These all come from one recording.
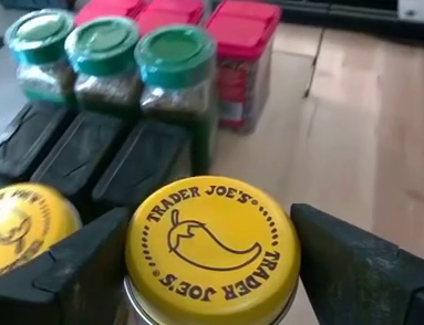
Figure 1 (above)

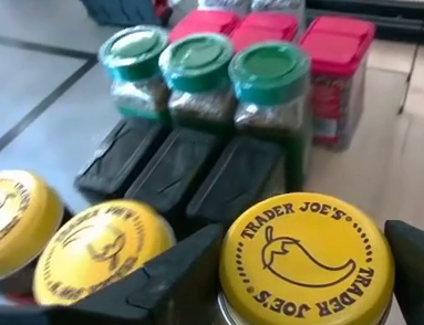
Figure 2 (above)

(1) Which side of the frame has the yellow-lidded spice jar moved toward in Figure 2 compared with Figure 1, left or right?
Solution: right
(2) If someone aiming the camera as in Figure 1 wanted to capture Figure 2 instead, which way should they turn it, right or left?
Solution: left
